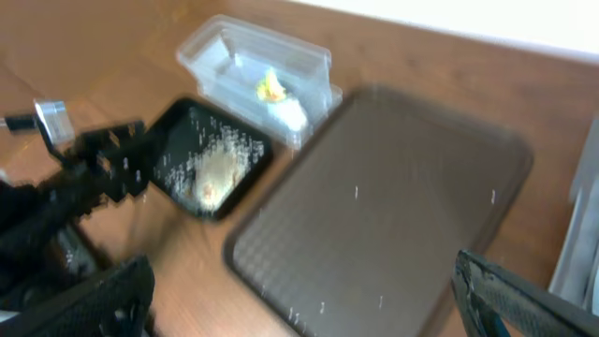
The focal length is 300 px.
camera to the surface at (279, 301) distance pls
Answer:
Around 16.2 inches
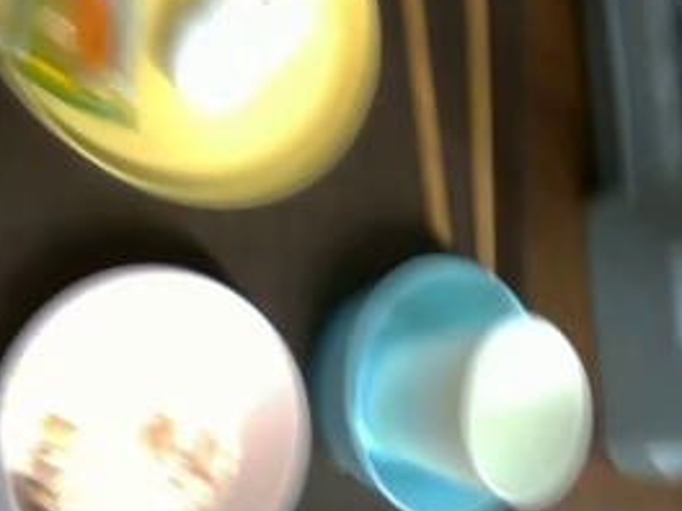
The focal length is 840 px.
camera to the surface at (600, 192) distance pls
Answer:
Around 20.5 inches
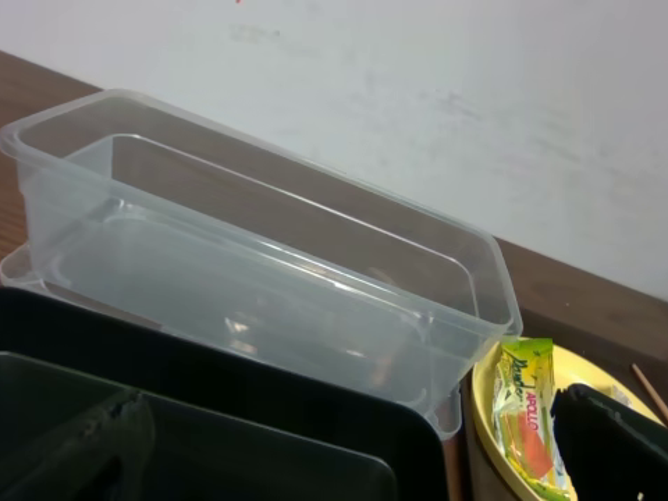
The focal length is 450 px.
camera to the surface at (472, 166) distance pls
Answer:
Around 22.7 inches
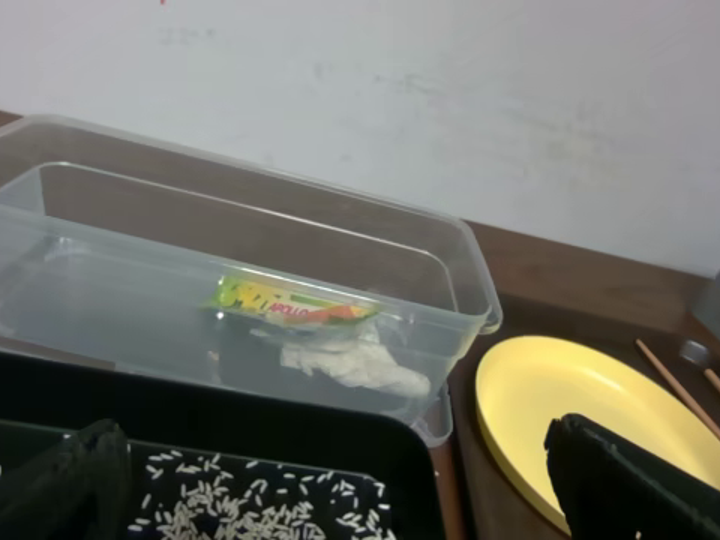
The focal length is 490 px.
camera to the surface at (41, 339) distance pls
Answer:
Around 11.0 inches
